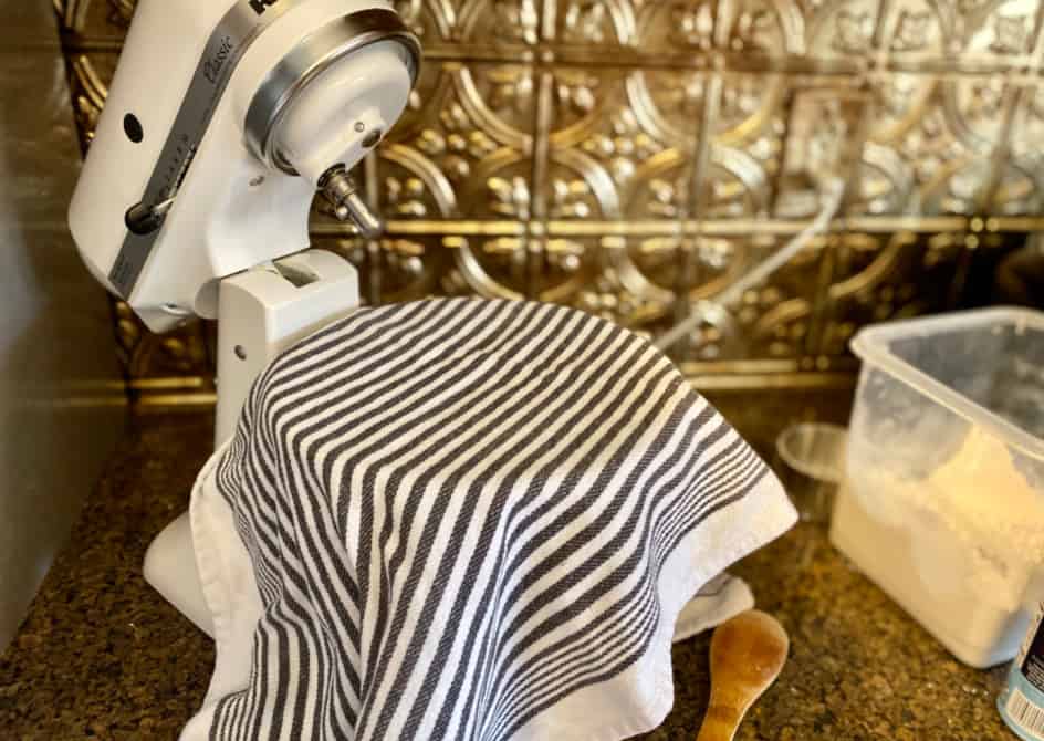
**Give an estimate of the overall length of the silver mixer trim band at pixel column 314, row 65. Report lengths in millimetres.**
120 mm

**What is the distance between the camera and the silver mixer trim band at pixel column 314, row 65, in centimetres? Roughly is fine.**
76 cm

